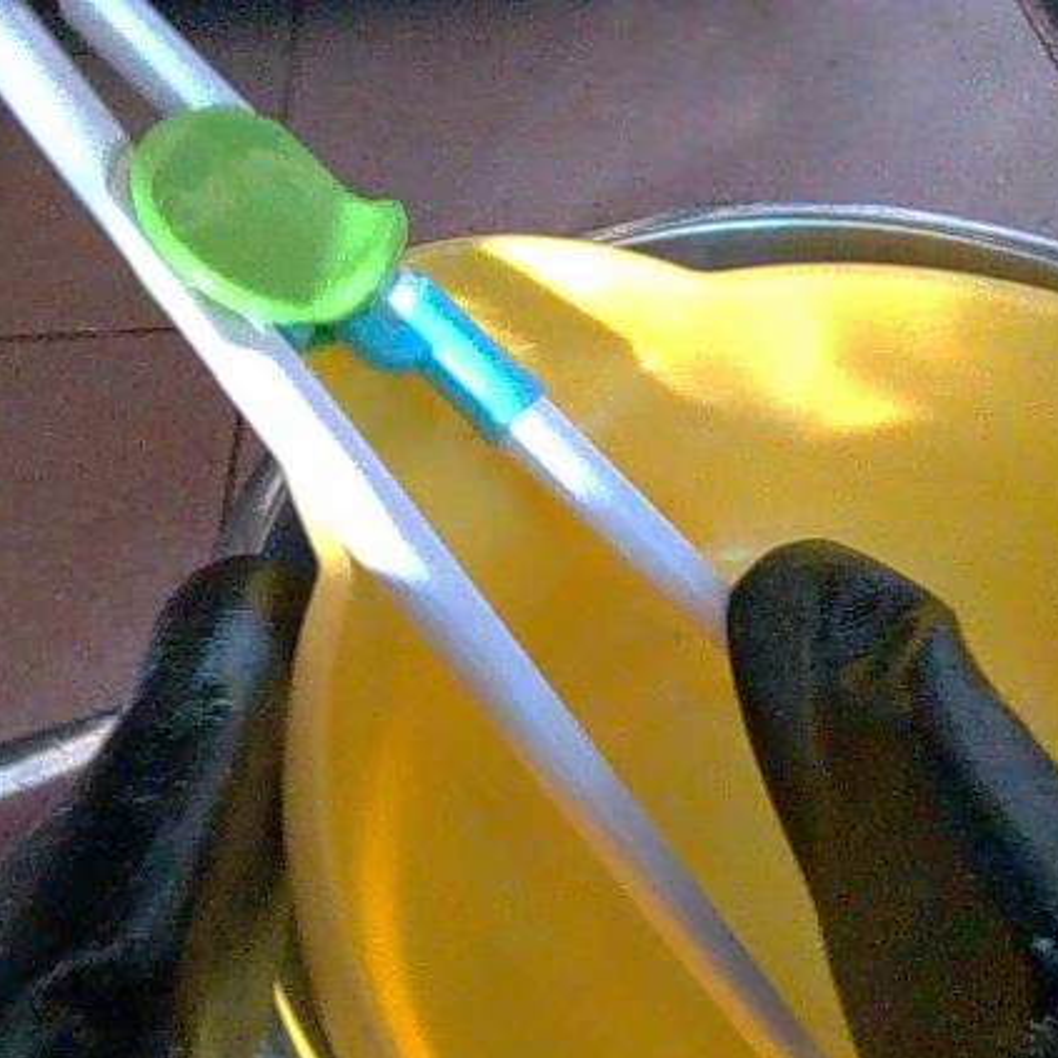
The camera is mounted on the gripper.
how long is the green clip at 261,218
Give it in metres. It comes to about 0.030 metres.
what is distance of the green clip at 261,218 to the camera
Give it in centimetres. Approximately 10.6 centimetres.
